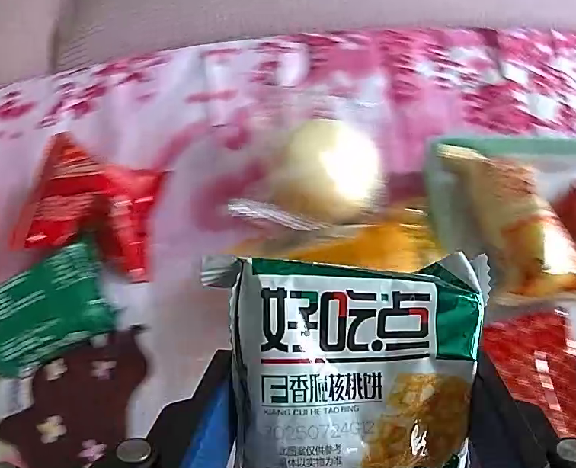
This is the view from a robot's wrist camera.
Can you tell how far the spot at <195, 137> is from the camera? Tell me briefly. The estimated depth of the spot at <195, 137> from the camera is 29.1 cm.
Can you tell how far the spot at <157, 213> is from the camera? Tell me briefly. The estimated depth of the spot at <157, 213> from the camera is 26.3 cm.
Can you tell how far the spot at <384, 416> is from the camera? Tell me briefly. The estimated depth of the spot at <384, 416> from the camera is 10.2 cm.
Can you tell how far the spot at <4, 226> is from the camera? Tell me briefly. The estimated depth of the spot at <4, 226> from the camera is 25.7 cm.
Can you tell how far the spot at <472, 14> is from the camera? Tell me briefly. The estimated depth of the spot at <472, 14> from the camera is 37.0 cm.
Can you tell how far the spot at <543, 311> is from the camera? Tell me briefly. The estimated depth of the spot at <543, 311> from the camera is 21.5 cm.
